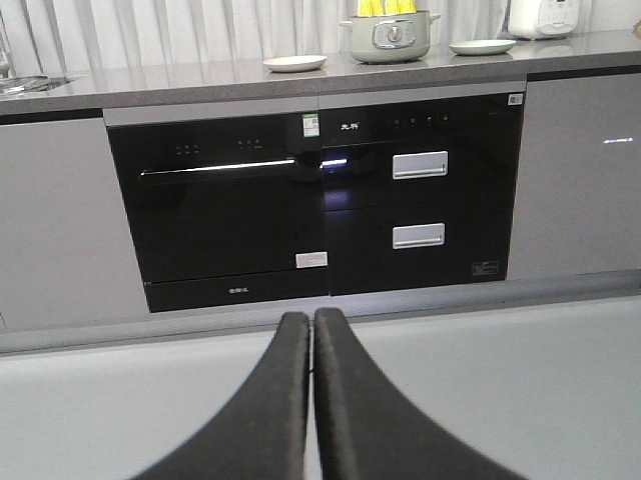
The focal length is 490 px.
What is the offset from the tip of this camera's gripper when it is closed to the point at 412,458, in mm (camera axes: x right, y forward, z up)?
(13, -59, 1)

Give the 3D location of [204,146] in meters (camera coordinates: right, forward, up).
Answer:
(-0.292, 1.399, 0.207)

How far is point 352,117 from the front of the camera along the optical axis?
139.6 centimetres

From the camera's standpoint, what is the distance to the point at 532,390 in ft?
4.324

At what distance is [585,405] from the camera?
1.256 metres

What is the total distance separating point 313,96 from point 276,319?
0.751 metres

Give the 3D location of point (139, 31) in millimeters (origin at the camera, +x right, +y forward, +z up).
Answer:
(-627, 1857, 703)

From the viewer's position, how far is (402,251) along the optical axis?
1.588 m

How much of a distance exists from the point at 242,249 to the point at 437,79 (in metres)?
0.753

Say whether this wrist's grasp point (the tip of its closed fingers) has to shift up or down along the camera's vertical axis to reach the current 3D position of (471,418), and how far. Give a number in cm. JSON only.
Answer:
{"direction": "down", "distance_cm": 46.7}

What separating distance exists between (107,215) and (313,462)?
2.897ft

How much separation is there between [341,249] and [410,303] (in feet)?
1.069

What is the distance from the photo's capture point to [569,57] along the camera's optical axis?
53.22 inches

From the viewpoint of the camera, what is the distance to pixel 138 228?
147.7 cm

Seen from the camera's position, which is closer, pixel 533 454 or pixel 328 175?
pixel 533 454

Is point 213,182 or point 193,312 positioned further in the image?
point 193,312

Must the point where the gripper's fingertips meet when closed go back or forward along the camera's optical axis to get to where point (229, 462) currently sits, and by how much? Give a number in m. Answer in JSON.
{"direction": "back", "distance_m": 0.059}

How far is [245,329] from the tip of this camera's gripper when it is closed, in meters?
1.593

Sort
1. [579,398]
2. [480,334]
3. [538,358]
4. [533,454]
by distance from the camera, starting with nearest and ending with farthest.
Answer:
[533,454]
[579,398]
[538,358]
[480,334]

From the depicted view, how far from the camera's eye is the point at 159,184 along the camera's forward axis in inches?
56.18

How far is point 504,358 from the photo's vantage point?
1443 millimetres

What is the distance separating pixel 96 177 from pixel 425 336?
1092 mm

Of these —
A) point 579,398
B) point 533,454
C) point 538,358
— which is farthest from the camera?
point 538,358

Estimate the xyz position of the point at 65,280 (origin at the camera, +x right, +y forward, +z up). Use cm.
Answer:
(-74.4, 153.2, -18.7)

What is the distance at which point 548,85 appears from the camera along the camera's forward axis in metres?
1.389

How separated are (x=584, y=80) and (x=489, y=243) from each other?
543 millimetres
